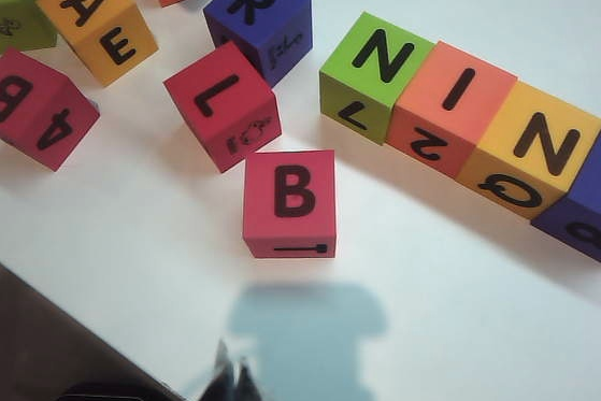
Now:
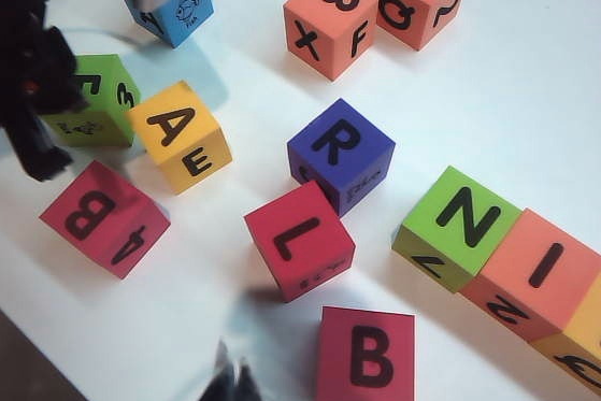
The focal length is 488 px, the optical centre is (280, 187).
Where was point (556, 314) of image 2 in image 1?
[470, 131]
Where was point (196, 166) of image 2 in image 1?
[118, 51]
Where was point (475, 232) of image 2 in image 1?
[390, 68]
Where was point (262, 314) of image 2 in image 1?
[197, 186]
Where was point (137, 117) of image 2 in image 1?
[49, 3]
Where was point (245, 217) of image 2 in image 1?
[165, 83]
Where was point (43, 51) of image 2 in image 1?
moved
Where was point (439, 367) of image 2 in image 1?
[371, 212]
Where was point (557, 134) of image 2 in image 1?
out of view
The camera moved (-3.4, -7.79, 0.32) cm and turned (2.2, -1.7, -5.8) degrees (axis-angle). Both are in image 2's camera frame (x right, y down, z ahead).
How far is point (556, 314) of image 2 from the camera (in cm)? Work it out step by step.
In image 1: (470, 131)
Lens distortion: small
With the camera's turn undone = (470, 131) rotated by (-2.2, 1.7, 5.8) degrees = (490, 170)
Shift in y = 170 - 314 = -144 px
Pixels from centre = 170 - 187 = -17 px
Depth = (focal length · move down - pixels from centre · move ahead) / shift = (488 · (-7.79) - (-17) · 0.32) / (-144) = (-3801.52 - (-5.44)) / (-144) = -3796.08 / (-144) = 26.4 cm
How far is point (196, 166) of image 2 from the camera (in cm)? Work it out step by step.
In image 1: (118, 51)
Lens distortion: small
With the camera's turn undone = (118, 51) rotated by (-2.2, 1.7, 5.8) degrees = (149, 57)
Shift in y = 57 - 166 = -109 px
Pixels from centre = 57 - 187 = -130 px
Depth = (focal length · move down - pixels from centre · move ahead) / shift = (488 · (-7.79) - (-130) · 0.32) / (-109) = (-3801.52 - (-41.6)) / (-109) = -3759.92 / (-109) = 34.5 cm
